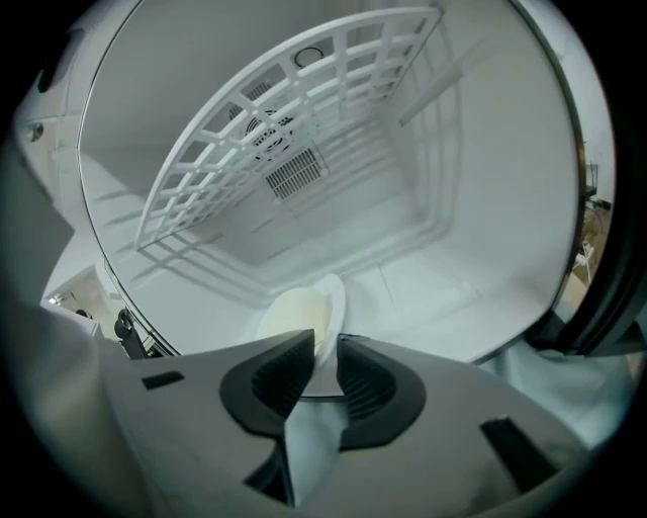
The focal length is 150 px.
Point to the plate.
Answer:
(294, 314)

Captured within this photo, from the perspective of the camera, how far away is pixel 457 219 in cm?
15.1

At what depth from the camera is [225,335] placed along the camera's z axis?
0.621 ft

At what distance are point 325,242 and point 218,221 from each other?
0.204 metres

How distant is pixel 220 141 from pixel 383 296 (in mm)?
214

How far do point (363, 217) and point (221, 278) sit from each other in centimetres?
25.3

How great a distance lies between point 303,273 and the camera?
11.47 inches

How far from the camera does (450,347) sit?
87 mm

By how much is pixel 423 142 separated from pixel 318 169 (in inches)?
5.78

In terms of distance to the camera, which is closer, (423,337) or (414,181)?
(423,337)

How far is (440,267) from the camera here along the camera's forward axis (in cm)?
15.1

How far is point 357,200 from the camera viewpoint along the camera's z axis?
228 mm

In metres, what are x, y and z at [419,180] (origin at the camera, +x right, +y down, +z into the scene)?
(0.141, -0.112, 0.193)

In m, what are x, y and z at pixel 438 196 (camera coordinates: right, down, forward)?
(0.152, -0.079, 0.170)

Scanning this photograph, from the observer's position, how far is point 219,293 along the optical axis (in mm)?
211

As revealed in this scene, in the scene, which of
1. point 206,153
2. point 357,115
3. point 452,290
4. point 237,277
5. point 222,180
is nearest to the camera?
point 206,153

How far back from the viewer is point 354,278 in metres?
0.221

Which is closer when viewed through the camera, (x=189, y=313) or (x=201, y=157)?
(x=201, y=157)
